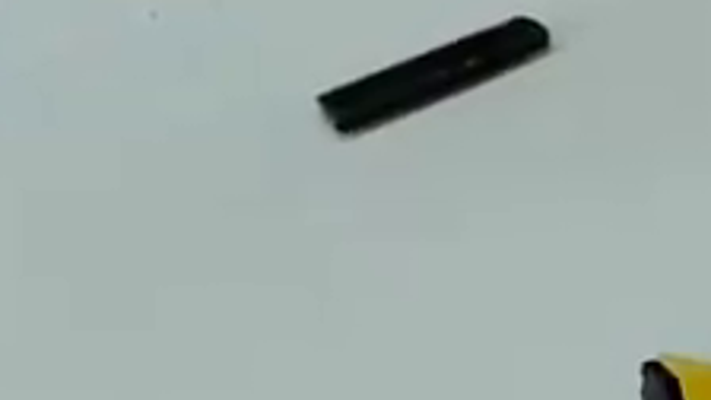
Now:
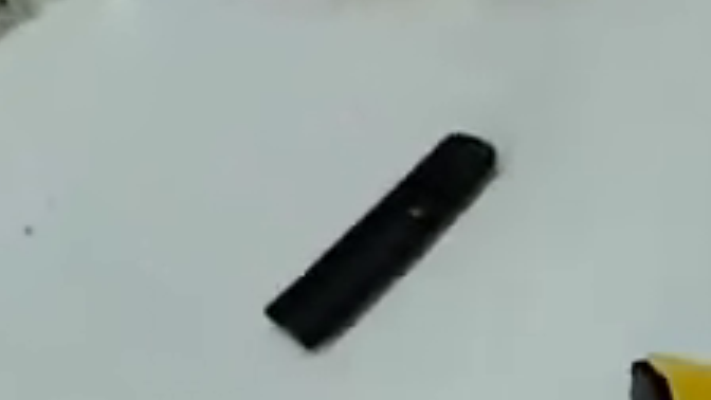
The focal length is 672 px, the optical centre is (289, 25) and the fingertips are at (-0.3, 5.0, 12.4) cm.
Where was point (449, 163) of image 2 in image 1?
[508, 35]
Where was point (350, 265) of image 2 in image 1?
[398, 83]
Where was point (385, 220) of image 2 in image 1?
[442, 60]
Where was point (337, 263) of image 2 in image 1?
[388, 80]
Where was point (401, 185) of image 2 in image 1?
[465, 40]
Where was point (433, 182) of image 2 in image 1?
[491, 44]
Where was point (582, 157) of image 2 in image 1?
[624, 63]
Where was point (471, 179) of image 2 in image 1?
[523, 50]
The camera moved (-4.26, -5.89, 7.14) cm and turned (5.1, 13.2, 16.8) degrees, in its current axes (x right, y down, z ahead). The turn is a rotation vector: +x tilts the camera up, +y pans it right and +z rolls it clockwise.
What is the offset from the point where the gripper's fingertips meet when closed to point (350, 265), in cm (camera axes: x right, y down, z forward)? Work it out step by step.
Same point in image 1: (398, 83)
Lens distortion: too large to triangulate
Depth by eye ≈ 32.8 cm
Right of the camera ≈ 3.1 cm
Down from the camera ≈ 12.3 cm
From the fingertips = (right, down, depth) − fingertips = (3.1, 12.3, 32.8) − (-0.3, 5.0, 12.4) = (3.4, 7.3, 20.4) cm
Between the fingers? no
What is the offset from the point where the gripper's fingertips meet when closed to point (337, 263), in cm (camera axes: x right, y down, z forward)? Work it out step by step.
Same point in image 1: (388, 80)
Lens distortion: too large to triangulate
Depth by eye ≈ 33.2 cm
Right of the camera ≈ 2.5 cm
Down from the camera ≈ 12.3 cm
From the fingertips = (right, down, depth) − fingertips = (2.5, 12.3, 33.2) − (-0.3, 5.0, 12.4) = (2.8, 7.3, 20.8) cm
Between the fingers? no
